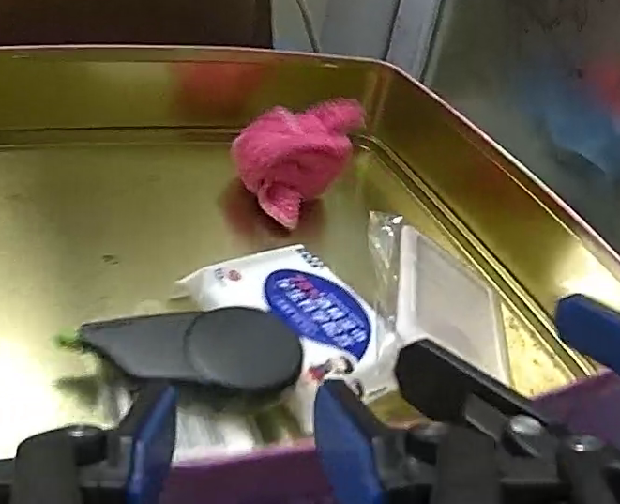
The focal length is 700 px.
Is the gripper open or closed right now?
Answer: The gripper looks open, with its fingers spread apart.
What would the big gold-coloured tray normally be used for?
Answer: A tray like that is normally used for holding or carrying things.
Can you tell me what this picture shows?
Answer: A gripper's fingers reach over a shiny gold-coloured tray holding a knotted pink cloth-like item, a white packet with a blue oval, a dark grey object with a rounded end and a pale rectangular item in clear wrapping.
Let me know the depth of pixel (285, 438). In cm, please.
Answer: approximately 25.3 centimeters
